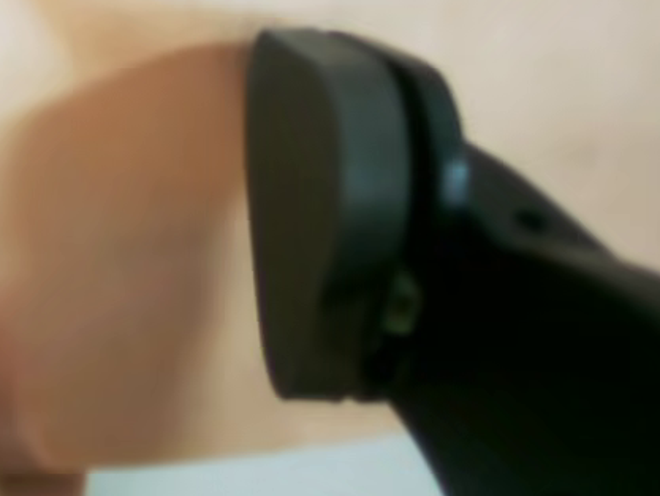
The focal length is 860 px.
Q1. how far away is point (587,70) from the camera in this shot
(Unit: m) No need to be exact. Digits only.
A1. 0.14

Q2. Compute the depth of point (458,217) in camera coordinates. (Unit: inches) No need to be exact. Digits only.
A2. 4

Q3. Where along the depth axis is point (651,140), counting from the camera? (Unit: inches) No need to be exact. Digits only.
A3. 6

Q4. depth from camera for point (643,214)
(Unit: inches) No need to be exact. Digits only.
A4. 6

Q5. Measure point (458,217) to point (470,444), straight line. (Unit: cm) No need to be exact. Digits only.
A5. 2

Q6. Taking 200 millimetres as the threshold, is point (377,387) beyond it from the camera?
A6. No

